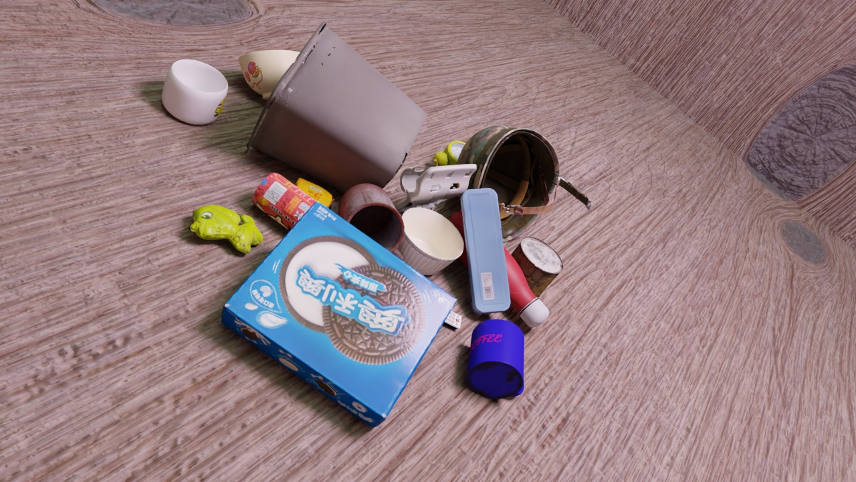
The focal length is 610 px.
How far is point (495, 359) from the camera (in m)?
0.861
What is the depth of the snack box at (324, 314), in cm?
79.0
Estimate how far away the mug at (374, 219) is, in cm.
95.2
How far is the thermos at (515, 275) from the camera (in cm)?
105.4
